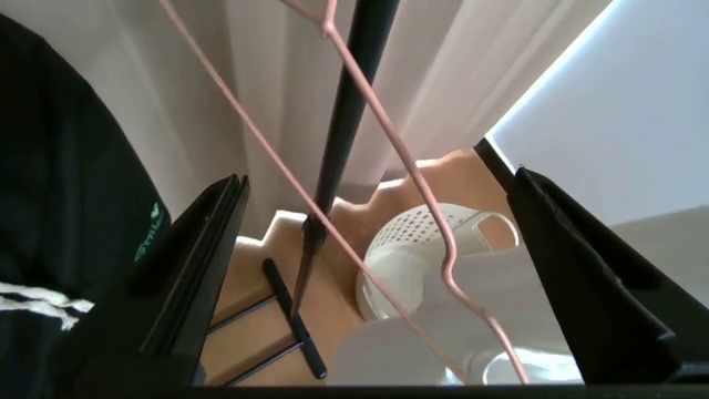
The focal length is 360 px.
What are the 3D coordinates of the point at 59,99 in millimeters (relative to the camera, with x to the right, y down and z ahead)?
(-248, -85, 305)

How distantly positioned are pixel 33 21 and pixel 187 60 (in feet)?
0.60

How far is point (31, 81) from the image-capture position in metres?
0.28

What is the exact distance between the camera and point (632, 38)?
946 millimetres

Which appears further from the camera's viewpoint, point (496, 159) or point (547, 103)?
point (496, 159)

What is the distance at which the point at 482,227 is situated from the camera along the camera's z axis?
47.10 inches

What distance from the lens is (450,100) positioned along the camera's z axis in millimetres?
1031

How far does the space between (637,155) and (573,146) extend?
7.39 inches

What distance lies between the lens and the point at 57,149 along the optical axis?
310 mm

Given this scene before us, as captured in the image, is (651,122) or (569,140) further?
(569,140)

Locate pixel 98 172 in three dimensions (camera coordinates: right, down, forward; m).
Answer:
(-0.261, -0.027, 0.370)

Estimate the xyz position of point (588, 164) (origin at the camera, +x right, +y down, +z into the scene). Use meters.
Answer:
(0.776, -0.111, 1.172)

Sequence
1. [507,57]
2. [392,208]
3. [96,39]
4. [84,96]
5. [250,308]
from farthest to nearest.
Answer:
[392,208] > [250,308] > [507,57] > [96,39] > [84,96]

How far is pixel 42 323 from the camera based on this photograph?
0.935 ft

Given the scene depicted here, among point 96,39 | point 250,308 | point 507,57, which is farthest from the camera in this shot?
point 250,308

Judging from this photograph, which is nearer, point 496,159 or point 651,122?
point 651,122

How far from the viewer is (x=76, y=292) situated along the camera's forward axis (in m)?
0.35

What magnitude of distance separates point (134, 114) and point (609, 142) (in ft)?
4.08

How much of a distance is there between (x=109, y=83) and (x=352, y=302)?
3.143 ft

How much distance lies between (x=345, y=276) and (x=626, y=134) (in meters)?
0.97

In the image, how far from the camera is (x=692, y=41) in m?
0.85

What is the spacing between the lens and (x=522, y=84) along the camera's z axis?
46.15 inches

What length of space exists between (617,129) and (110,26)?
124.5 centimetres
